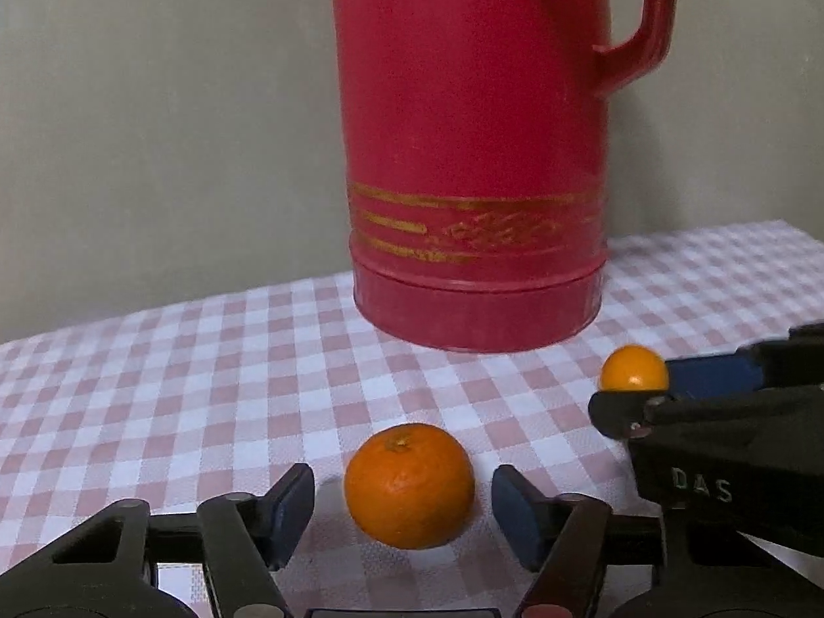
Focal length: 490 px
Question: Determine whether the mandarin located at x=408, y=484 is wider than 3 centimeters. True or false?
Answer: true

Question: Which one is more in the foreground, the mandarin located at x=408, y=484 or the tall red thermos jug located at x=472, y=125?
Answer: mandarin

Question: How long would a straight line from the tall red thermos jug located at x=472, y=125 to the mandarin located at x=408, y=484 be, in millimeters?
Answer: 147

